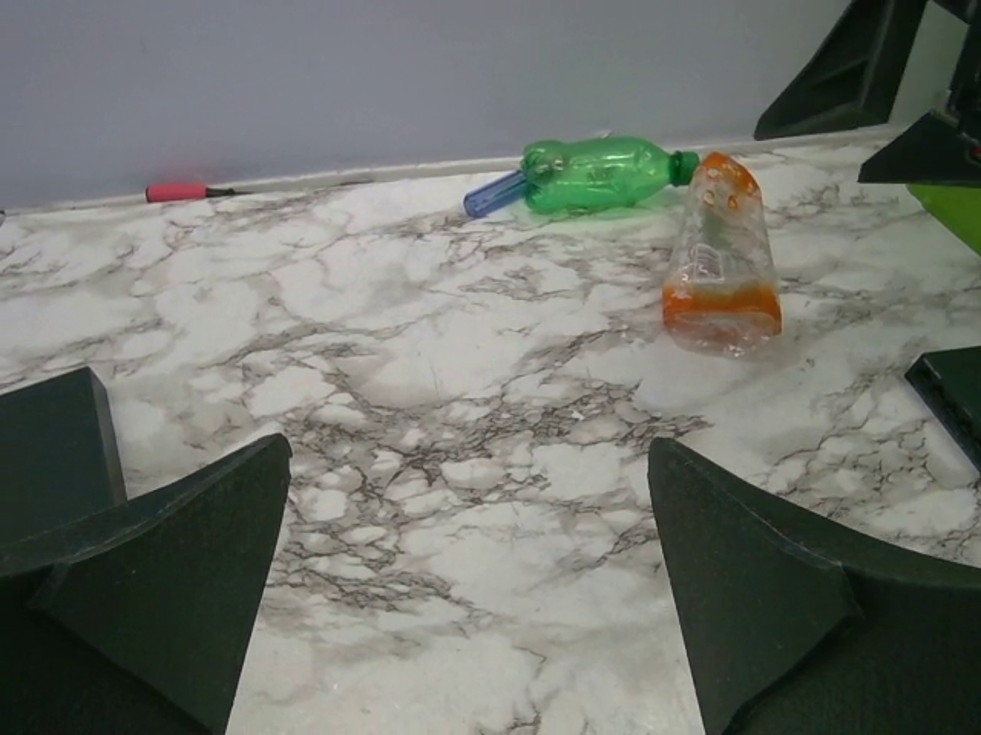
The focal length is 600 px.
Question: depth from camera for the bottle near (721, 302)
No need to be exact. Write numbers in words.
Answer: forty-four centimetres

Question: the bottle near (721, 302) how wide
No need to be exact. Write numbers in words.
Answer: eight centimetres

